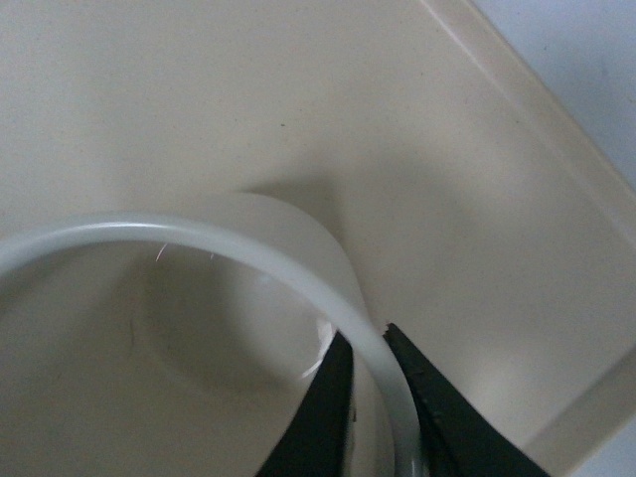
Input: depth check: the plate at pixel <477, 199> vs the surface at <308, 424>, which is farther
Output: the plate at pixel <477, 199>
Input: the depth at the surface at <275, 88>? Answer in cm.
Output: about 16.0 cm
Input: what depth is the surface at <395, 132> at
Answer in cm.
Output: about 16.1 cm
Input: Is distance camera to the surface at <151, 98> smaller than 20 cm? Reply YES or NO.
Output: YES
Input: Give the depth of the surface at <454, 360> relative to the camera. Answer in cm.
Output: about 16.6 cm
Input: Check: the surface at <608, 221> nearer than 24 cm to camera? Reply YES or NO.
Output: YES
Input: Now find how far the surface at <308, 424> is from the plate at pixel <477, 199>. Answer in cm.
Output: about 12.7 cm
